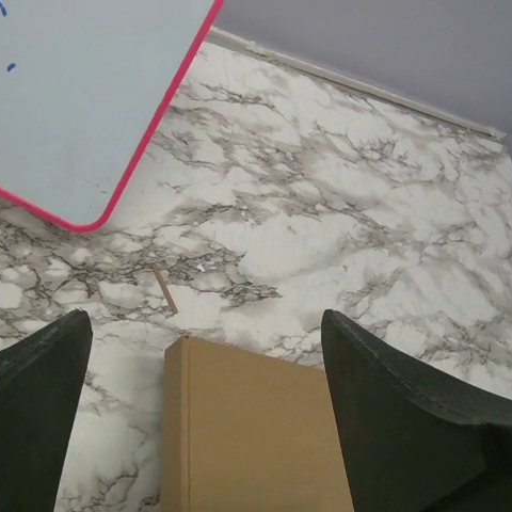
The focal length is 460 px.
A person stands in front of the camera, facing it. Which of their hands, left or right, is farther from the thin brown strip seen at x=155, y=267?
left
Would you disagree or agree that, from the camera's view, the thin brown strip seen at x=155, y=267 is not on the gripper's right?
agree
